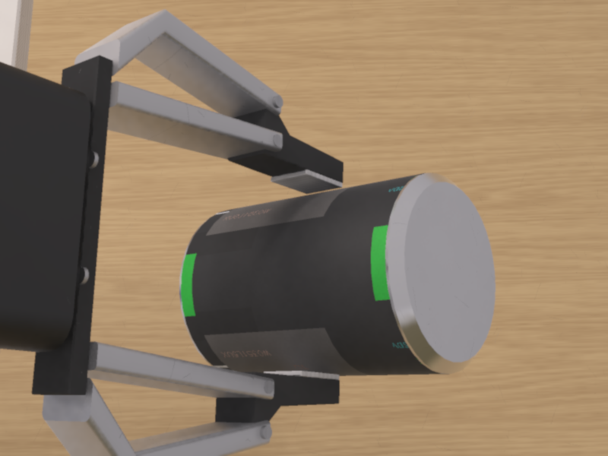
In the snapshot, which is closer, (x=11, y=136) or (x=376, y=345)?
(x=11, y=136)

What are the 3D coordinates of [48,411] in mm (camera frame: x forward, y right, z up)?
(249, -74, -53)

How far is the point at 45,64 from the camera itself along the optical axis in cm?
154.6

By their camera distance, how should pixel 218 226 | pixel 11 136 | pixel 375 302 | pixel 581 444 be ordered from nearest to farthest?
pixel 11 136 < pixel 375 302 < pixel 218 226 < pixel 581 444

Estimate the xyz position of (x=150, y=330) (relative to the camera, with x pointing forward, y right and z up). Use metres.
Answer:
(1.372, -0.245, -0.163)

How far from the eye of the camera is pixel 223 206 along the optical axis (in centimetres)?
144.8

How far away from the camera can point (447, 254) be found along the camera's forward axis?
1.025 ft

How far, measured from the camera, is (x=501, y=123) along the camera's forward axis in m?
1.505

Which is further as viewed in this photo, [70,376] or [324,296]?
[324,296]

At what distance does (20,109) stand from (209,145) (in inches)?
3.37

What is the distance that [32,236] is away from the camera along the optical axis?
0.747 feet

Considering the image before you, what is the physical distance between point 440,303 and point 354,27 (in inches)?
52.36

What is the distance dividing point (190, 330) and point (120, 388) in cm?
103.7

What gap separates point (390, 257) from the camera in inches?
11.39

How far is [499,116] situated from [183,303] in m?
1.245

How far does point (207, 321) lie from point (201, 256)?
26 mm

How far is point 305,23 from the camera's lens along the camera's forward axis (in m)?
1.578

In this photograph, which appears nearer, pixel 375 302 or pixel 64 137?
pixel 64 137

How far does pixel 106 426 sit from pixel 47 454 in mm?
1151

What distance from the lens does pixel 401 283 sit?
0.289 metres

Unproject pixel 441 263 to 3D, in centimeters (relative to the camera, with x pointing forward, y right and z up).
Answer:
(30.8, 4.9, -1.3)

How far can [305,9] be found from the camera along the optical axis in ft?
5.211

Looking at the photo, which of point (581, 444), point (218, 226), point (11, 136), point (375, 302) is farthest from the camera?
point (581, 444)
